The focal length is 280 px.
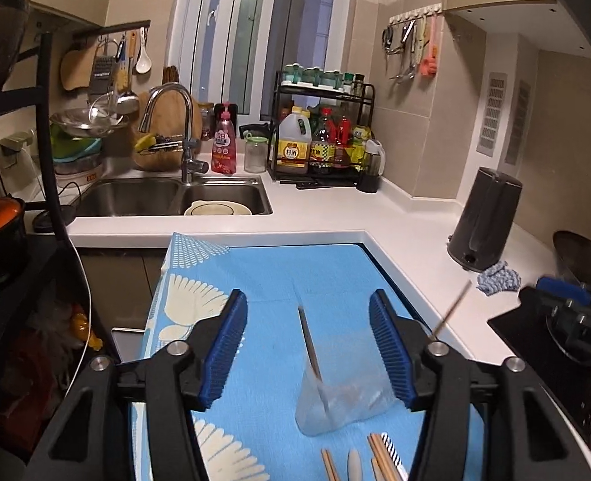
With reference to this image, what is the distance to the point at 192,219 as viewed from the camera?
698 millimetres

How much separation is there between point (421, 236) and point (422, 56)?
1.923ft

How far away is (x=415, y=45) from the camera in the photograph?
698mm

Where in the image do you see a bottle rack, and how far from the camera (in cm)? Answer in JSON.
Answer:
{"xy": [323, 142], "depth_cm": 100.8}

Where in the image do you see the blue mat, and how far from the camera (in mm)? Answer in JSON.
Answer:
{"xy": [332, 278], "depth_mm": 614}

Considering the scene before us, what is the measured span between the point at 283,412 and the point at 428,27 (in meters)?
1.058

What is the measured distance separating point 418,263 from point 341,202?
37.0cm

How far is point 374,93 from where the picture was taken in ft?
3.305

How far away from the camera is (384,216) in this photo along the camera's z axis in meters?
0.846

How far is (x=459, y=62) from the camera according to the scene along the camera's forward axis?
639 millimetres

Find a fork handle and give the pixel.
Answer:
(354,477)

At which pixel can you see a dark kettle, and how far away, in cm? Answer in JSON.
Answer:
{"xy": [485, 219], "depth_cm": 51.4}

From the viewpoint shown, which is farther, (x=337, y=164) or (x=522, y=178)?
(x=337, y=164)

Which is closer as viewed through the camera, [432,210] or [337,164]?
[432,210]

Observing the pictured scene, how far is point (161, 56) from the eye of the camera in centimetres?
84.5

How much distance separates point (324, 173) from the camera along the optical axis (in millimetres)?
1062

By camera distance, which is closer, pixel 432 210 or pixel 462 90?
pixel 462 90

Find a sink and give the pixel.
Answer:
(174, 197)

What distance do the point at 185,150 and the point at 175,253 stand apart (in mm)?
518

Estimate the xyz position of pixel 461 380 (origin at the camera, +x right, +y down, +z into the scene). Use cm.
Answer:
(4.6, 4.0, 6.1)

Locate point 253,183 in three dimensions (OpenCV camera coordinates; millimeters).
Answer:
(-159, -215, 1029)

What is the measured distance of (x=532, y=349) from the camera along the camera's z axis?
35.5 cm

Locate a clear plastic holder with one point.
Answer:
(341, 400)
